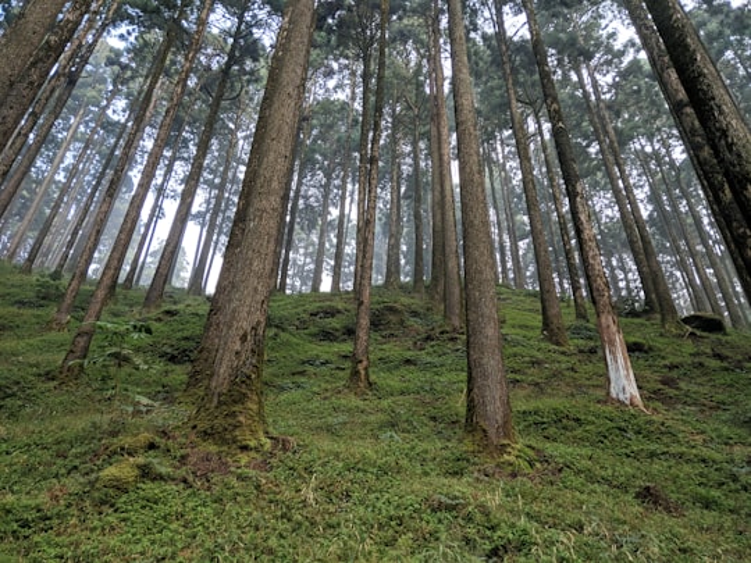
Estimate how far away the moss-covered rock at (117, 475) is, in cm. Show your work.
Edges: (98, 474), (141, 473)
True size ≈ 36.7 cm
Size in pixels = sqrt((141 - 98)^2 + (474 - 473)^2) = 43 px
Focal length ≈ 410 px
Depth = focal length * true size / size in pixels = 410 * 36.7 / 43 = 349.9 cm
